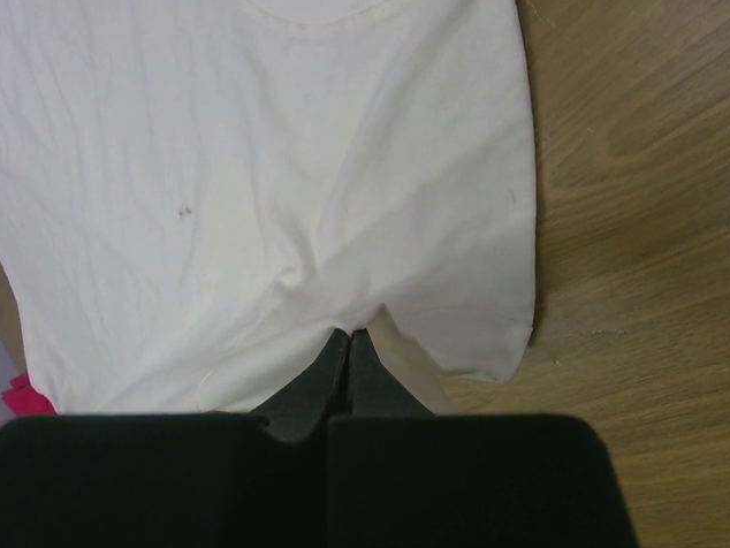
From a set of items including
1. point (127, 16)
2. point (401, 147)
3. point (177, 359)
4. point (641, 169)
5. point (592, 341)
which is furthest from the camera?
point (177, 359)

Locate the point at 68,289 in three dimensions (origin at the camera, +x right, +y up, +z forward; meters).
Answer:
(-0.318, -0.017, 0.483)

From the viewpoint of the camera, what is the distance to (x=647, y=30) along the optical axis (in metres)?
0.147

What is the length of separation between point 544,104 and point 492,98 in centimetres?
2.1

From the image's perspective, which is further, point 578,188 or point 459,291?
point 459,291

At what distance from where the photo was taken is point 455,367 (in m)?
0.218

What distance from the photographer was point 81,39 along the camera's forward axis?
0.329 meters

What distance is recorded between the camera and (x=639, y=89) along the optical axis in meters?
0.153

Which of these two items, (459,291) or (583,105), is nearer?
(583,105)

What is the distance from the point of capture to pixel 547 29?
0.163 meters

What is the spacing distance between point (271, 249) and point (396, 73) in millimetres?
131

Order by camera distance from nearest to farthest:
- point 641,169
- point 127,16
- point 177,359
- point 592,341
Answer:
point 641,169 < point 592,341 < point 127,16 < point 177,359

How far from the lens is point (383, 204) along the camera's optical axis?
22.6cm

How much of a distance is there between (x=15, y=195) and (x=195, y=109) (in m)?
0.342

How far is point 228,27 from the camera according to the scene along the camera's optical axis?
0.808ft

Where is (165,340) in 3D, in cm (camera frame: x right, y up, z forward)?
(-17.3, -5.7, 39.2)

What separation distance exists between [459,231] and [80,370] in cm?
52.6

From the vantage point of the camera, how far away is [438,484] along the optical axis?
0.100 feet

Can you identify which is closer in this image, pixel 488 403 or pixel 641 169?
pixel 641 169

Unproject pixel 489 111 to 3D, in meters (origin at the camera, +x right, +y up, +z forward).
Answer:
(0.051, 0.066, 0.183)

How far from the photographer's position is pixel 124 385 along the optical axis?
47.3 cm

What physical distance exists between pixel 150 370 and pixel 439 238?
33.9 centimetres

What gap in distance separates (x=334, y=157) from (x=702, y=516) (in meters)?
0.229
